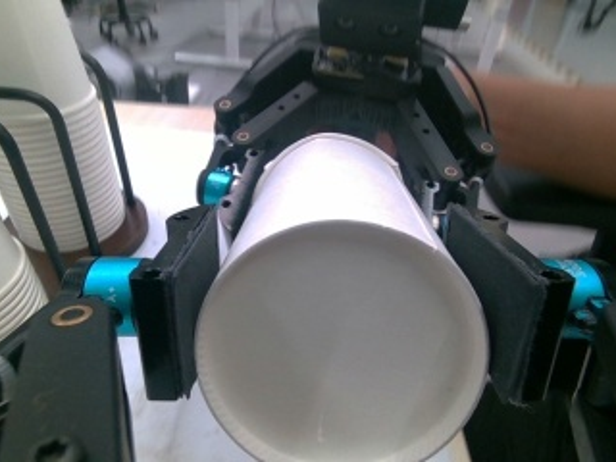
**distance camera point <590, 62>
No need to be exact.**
286 cm

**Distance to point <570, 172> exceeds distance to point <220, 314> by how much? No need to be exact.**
24 cm

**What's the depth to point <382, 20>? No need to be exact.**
19 cm

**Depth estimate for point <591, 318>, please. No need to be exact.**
7 cm

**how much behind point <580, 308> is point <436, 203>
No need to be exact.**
11 cm

